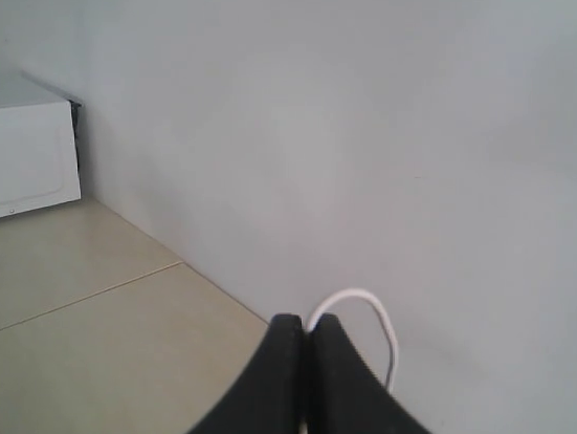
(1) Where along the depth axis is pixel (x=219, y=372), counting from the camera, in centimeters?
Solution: I'd say 80.1 centimeters.
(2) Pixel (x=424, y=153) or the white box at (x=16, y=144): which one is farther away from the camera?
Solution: the white box at (x=16, y=144)
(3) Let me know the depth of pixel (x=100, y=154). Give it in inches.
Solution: The depth is 49.6 inches.
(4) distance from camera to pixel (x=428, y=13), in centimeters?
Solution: It's about 53.0 centimeters away.
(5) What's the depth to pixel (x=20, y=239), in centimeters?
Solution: Roughly 115.1 centimeters from the viewpoint.
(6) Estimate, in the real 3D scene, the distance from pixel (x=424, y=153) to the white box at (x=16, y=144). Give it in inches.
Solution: Straight line: 38.3 inches.
